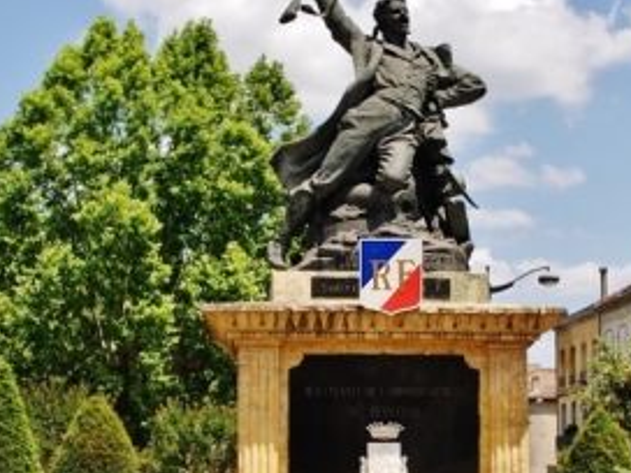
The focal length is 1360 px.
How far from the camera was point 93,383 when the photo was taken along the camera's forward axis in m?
32.1

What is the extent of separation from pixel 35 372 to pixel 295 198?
22673 millimetres

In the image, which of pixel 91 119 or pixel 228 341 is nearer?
pixel 228 341

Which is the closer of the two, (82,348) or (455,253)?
(455,253)

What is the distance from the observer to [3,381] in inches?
407

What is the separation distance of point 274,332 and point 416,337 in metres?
1.08

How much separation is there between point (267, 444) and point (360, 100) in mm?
3056

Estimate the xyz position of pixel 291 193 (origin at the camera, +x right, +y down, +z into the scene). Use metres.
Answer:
(-0.20, -0.36, 11.43)

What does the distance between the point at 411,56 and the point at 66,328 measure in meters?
21.5

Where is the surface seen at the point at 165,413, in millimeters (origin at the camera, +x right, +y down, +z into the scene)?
(-3191, 3793, 28999)

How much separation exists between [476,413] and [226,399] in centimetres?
2367

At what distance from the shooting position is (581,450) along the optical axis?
15.3 meters

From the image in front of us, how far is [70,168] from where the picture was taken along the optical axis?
32488 millimetres

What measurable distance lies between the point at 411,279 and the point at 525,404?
4.24 ft

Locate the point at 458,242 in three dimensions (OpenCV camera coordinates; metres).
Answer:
(1.18, 0.05, 11.20)

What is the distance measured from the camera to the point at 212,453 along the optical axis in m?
26.9

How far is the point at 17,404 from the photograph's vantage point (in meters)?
10.2

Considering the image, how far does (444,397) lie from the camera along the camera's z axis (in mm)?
10376

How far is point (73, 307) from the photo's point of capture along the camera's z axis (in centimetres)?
3127

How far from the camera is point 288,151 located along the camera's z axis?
38.2ft
